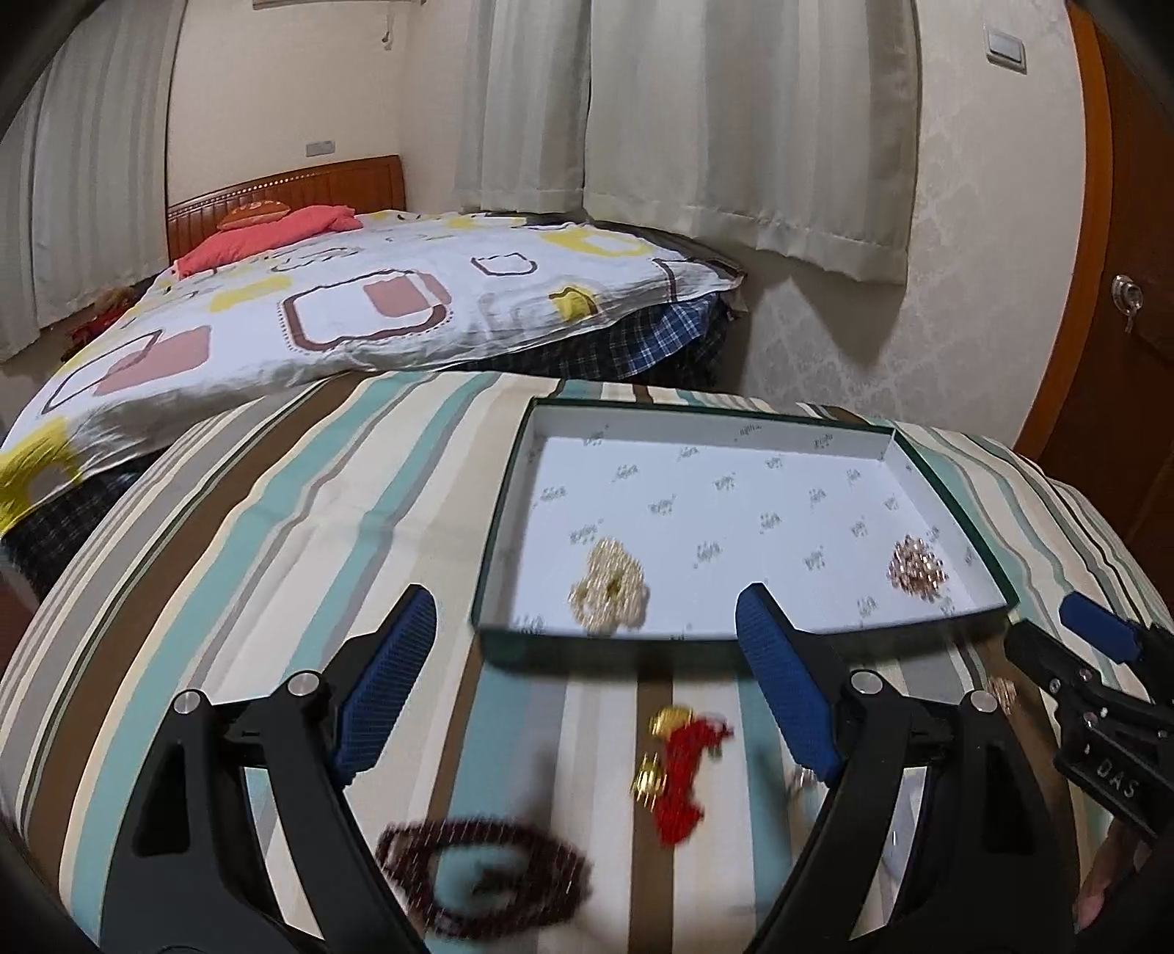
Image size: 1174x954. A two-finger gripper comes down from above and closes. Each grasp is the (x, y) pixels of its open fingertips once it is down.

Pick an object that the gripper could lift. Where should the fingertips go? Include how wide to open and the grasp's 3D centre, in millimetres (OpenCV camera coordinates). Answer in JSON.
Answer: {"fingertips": [[886, 536], [941, 606]], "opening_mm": 70, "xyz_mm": [223, 66, 246]}

